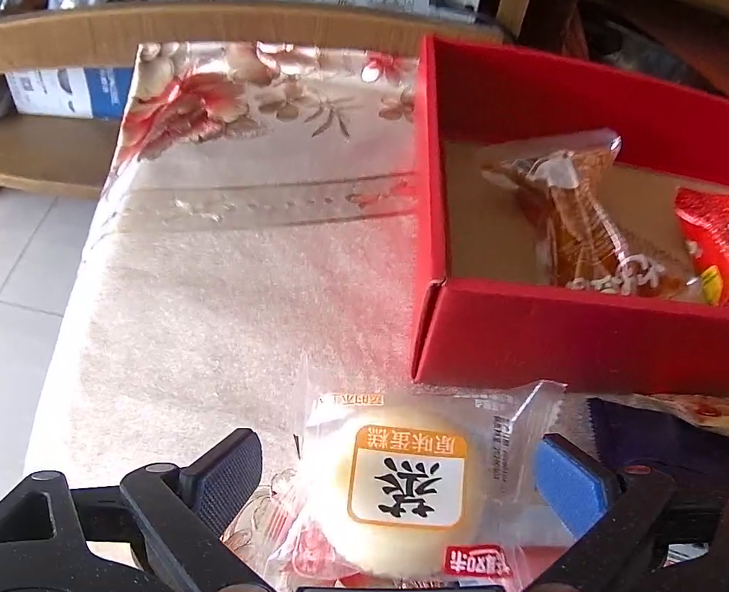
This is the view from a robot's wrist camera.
Tell me how far it is between pixel (233, 549) and the point at pixel (234, 268). Measure in inches.
About 5.2 inches, straight-line.
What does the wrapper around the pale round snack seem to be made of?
It seems to be made of thin, clear plastic.
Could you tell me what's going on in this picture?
A gripper is positioned around a wrapped round snack on a table with a floral cloth, next to an open box holding other packaged snacks.
does the camera sit more than 24 inches from the point at pixel (234, 268)
Reply YES or NO.
NO
Estimate how far the cake at pixel (397, 494) lies from the red box at pixel (616, 338) in the physical scene. Measure in inches.
Around 3.9 inches, point to point.
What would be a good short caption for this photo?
Gripper reaching for a packaged snack
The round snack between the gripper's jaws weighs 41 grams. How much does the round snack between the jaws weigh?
It weighs 41 grams.
